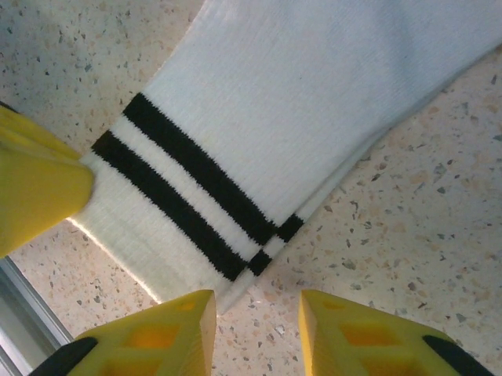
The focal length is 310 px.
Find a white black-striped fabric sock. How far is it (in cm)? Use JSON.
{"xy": [274, 93], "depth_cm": 10.2}
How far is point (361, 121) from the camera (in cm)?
9.7
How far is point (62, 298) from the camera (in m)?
0.160
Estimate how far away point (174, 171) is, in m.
0.115
